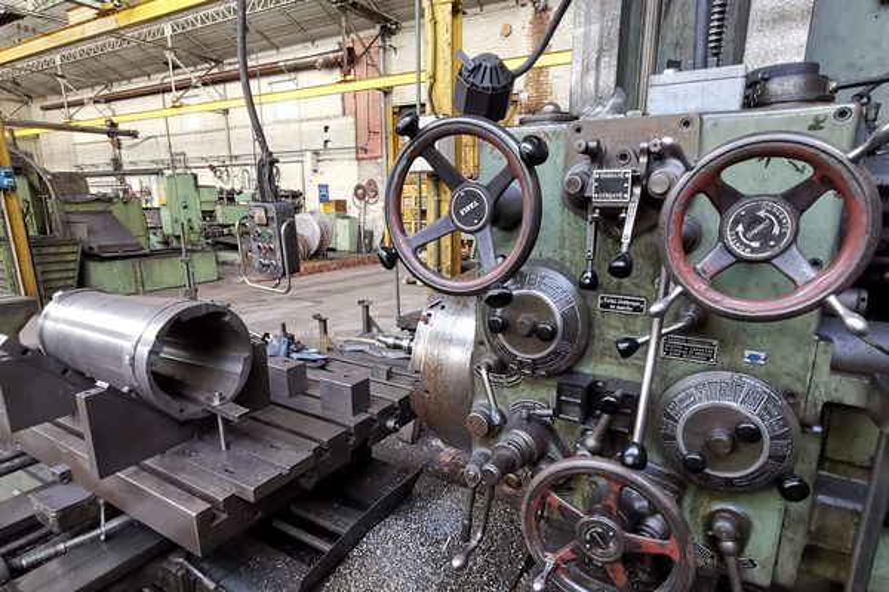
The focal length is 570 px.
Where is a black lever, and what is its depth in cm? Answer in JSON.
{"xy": [591, 233], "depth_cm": 95.8}
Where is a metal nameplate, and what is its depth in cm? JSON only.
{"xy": [720, 561], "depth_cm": 99.7}
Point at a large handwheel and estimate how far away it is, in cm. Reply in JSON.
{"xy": [772, 227], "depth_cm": 78.2}
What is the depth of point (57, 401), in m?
1.29
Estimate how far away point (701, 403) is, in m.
0.92
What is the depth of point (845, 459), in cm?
96.9
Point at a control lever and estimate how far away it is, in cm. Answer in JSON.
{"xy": [645, 392], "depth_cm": 87.2}
